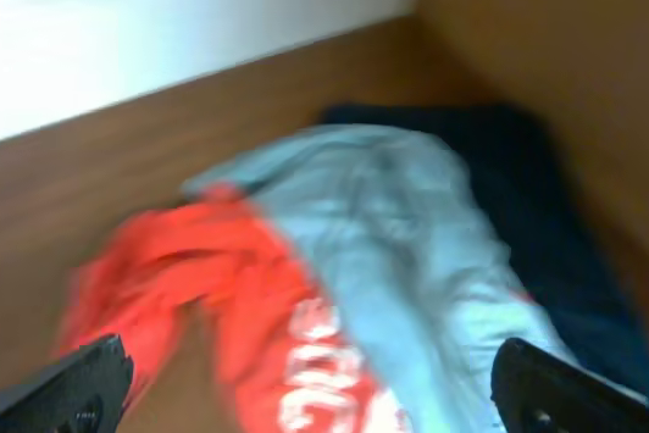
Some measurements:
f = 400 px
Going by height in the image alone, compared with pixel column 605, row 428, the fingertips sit higher.
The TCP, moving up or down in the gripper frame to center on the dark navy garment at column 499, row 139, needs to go 0.039m down.
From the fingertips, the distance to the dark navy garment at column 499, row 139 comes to 0.430m.
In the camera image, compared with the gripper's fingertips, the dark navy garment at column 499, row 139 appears higher.
